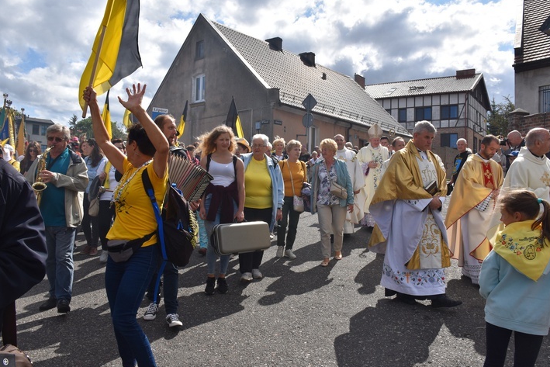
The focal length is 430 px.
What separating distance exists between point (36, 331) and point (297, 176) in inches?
172

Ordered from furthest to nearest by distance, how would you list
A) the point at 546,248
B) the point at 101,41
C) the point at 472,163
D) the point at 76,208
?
the point at 472,163, the point at 76,208, the point at 101,41, the point at 546,248

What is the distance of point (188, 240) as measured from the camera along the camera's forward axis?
2961 millimetres

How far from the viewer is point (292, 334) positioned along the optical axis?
390 cm

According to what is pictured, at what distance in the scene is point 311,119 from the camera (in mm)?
11264

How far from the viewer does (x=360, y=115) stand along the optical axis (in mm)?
28290

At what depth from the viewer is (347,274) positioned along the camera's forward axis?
19.7ft

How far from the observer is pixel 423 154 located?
4.95 m

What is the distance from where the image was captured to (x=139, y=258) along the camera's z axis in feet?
9.14

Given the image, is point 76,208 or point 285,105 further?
point 285,105

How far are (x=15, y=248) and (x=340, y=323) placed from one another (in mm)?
3264

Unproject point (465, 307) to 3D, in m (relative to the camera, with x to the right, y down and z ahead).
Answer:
(2.10, 1.37, 4.69)

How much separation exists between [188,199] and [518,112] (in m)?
14.9

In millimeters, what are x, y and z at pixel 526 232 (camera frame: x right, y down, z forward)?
(1597, 310, 2695)

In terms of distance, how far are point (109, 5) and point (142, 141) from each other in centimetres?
139

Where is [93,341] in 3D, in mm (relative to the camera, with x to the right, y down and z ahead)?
(-1592, 1381, 3742)

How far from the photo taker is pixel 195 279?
226 inches

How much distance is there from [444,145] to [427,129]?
39924 millimetres

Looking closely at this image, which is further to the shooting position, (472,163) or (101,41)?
(472,163)

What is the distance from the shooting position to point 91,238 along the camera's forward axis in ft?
24.1

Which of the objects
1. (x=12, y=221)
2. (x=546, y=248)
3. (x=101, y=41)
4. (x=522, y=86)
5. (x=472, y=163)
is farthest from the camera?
(x=522, y=86)

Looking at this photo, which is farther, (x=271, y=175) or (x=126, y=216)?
(x=271, y=175)

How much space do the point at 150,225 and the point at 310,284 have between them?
313cm
